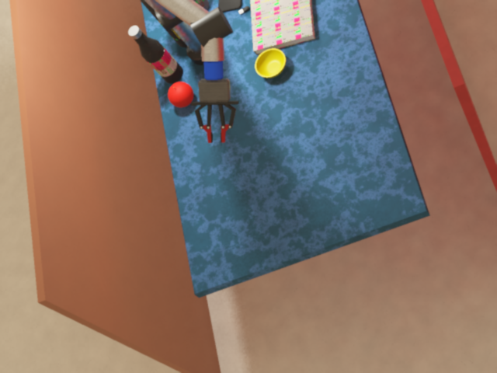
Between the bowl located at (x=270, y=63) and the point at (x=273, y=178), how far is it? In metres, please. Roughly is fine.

Roughly 0.3 metres.

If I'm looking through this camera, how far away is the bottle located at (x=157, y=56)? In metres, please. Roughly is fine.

Roughly 2.5 metres.

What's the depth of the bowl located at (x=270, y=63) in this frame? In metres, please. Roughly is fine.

Roughly 2.5 metres.

